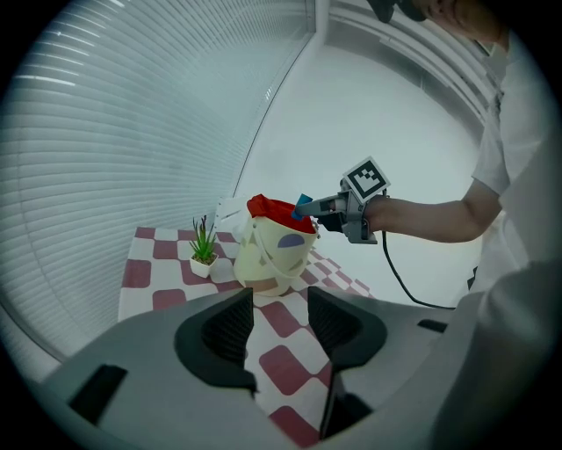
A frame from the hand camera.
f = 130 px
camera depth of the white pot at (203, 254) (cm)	26
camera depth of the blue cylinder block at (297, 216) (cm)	30
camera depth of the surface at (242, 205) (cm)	96
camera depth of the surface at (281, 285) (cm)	30
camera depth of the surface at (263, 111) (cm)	67
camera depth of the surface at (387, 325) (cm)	4
